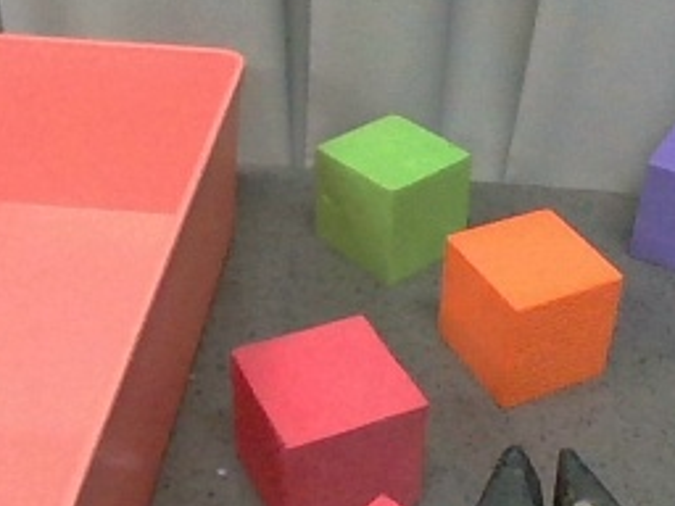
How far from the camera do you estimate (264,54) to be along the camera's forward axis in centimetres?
62.7

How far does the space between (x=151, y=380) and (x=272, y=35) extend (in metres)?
0.280

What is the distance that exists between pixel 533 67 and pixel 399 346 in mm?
191

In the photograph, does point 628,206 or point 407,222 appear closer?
point 407,222

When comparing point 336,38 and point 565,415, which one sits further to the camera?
point 336,38

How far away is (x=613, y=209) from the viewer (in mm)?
635

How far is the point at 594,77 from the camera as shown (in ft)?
1.972

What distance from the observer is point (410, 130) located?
1.895 ft

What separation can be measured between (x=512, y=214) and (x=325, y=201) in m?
0.121

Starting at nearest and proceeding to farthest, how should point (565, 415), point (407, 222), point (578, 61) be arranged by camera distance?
1. point (565, 415)
2. point (407, 222)
3. point (578, 61)

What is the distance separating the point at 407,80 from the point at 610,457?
261mm

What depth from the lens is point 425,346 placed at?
525 millimetres

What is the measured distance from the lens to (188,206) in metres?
0.440

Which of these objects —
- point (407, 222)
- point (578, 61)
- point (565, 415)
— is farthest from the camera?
point (578, 61)

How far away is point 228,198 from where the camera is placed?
559 mm

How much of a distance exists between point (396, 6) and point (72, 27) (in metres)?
0.193

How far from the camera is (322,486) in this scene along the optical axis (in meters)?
0.398

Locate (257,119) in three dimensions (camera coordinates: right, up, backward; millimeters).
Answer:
(-48, 81, -651)

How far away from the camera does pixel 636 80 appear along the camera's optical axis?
600mm

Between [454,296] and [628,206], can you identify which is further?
[628,206]

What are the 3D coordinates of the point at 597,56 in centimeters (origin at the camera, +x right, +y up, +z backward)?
(14.8, 11.2, -59.3)

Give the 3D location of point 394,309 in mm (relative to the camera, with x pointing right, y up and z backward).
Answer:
(30, -30, -549)
